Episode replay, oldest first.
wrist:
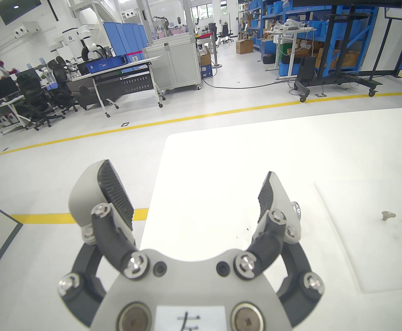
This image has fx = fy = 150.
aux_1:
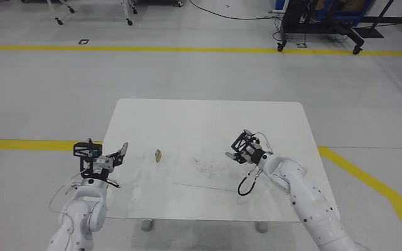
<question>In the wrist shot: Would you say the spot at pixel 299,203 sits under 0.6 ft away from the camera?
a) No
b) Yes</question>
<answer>a</answer>
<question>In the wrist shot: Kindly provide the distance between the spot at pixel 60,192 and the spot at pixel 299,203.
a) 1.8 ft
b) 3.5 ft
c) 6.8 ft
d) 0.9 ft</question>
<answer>c</answer>
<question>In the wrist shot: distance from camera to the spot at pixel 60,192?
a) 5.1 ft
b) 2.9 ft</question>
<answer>a</answer>
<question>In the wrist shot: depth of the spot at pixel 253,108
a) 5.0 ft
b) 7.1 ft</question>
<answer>b</answer>
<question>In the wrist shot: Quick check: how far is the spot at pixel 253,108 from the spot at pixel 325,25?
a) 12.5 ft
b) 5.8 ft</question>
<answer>b</answer>
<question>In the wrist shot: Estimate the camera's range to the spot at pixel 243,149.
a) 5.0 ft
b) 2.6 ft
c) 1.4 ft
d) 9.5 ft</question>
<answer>c</answer>
